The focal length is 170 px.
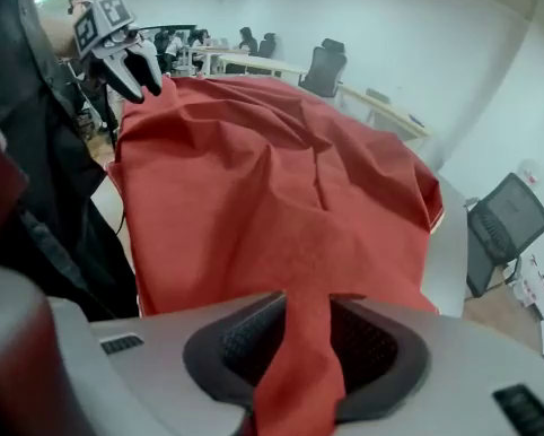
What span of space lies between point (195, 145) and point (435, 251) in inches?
19.27

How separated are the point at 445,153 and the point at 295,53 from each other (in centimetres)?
299.9

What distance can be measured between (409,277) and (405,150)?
25.5cm

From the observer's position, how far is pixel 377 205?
0.850 ft

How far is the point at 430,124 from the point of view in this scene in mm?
1354

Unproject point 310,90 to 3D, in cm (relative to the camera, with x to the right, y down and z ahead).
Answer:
(46.1, -172.4, 192.3)

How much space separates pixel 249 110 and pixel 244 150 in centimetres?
13.5

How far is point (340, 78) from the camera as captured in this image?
198.9 centimetres

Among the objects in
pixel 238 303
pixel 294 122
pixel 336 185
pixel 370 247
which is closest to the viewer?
pixel 238 303

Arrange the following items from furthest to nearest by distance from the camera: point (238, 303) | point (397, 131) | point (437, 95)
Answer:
point (397, 131), point (437, 95), point (238, 303)

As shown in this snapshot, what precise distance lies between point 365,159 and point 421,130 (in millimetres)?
1319

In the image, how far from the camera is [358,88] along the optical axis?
1.871 m

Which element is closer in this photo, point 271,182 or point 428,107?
point 271,182

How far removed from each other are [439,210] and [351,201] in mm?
202

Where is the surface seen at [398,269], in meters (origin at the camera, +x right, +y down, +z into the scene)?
(0.173, 0.075, 0.191)

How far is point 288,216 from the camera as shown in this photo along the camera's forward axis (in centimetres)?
20.6

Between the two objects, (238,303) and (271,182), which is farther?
(271,182)

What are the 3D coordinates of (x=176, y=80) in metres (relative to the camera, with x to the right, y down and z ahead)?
(-0.383, -0.499, 0.509)

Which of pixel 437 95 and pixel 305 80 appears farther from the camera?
pixel 305 80

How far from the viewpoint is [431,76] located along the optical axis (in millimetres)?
1042

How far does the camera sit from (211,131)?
28.7 cm

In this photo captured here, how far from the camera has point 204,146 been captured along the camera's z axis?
292 mm

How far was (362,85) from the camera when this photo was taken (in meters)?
1.792
